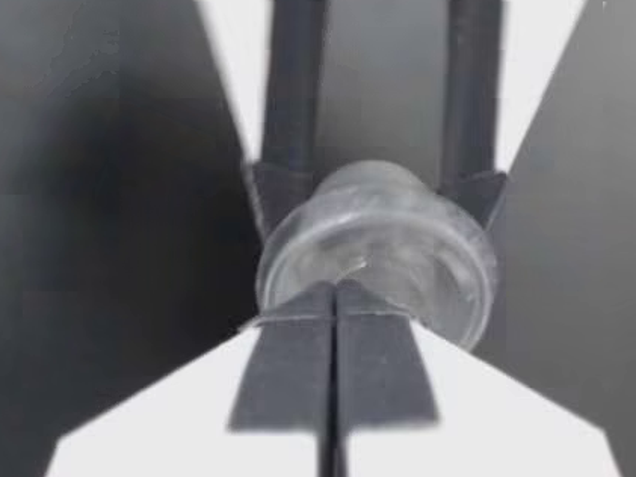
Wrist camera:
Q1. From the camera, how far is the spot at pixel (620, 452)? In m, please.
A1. 0.229 meters

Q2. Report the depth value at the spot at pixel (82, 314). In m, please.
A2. 0.215 meters

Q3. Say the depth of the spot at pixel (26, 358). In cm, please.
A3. 20.7 centimeters

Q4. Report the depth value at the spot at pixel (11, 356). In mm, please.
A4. 206 millimeters

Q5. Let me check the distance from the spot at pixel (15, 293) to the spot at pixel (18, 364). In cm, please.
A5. 1.7 centimeters

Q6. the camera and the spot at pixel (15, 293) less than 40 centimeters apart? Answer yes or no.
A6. yes

